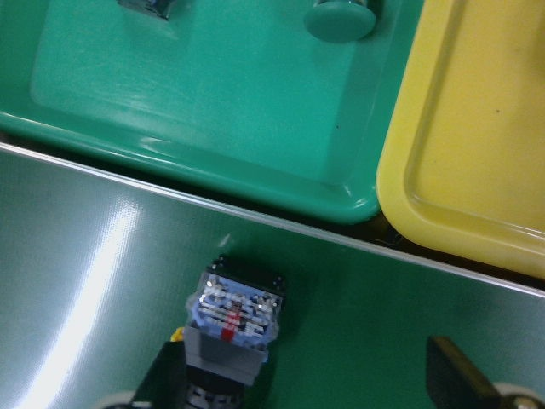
gripper centering move for the yellow tray at [461, 183] (meters; positive means right and down):
(0.10, -0.06)
wrist-cam gripper alignment to the green tray at [220, 97] (meters; use signs: + is right and down):
(-0.05, -0.11)
the green tray at [220, 97] distance along gripper axis (meters):
0.10
camera range to the yellow tray at [461, 183] (meters):
0.24
